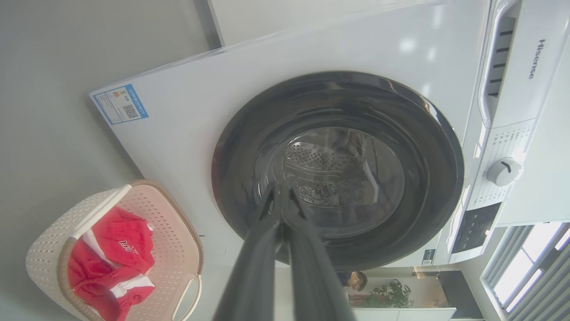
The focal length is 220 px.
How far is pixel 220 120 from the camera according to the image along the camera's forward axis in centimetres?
42.0

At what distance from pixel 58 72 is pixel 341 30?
1.805 feet

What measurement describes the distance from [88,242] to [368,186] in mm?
555

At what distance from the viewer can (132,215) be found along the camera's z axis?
1.585ft

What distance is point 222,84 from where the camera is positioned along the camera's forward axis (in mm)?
383

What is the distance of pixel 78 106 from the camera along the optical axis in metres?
0.44

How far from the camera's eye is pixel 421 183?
0.41 meters

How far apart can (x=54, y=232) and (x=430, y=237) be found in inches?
26.91

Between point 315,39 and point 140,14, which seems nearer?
point 315,39

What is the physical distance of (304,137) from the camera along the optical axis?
43.5 centimetres

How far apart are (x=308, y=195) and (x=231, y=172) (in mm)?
190

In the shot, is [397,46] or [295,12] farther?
[295,12]

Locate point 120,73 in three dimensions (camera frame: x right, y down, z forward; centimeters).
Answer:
(-43.7, -25.8, 54.8)

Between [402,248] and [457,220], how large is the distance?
0.15 metres

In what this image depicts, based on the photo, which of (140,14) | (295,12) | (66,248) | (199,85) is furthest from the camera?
(295,12)

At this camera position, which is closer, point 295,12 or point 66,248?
point 66,248

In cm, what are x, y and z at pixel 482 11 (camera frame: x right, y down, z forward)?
(26.6, -22.0, 28.2)

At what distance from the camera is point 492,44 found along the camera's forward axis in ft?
0.99

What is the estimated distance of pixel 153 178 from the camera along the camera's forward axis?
1.813ft

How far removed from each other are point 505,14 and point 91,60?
2.565 feet

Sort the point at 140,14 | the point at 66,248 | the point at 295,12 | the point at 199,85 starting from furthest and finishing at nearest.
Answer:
the point at 295,12
the point at 140,14
the point at 199,85
the point at 66,248

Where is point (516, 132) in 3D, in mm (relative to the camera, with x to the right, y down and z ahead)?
(411, -73, 379)

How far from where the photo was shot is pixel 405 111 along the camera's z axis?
34.2 centimetres
